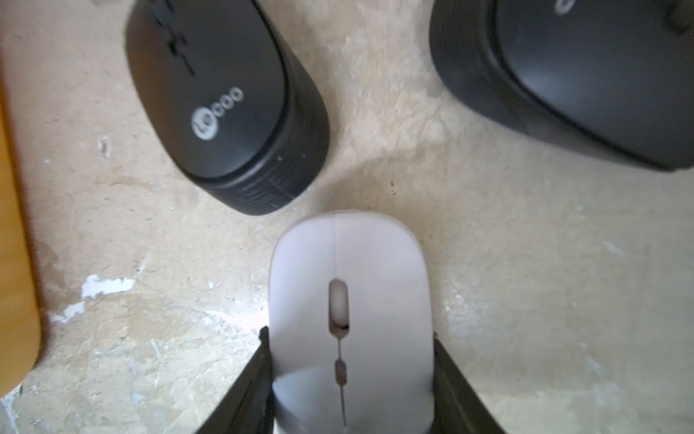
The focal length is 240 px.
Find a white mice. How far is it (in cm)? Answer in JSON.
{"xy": [338, 327], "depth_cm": 7.4}
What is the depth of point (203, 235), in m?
0.12
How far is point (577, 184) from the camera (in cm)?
9.2
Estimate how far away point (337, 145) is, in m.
0.10
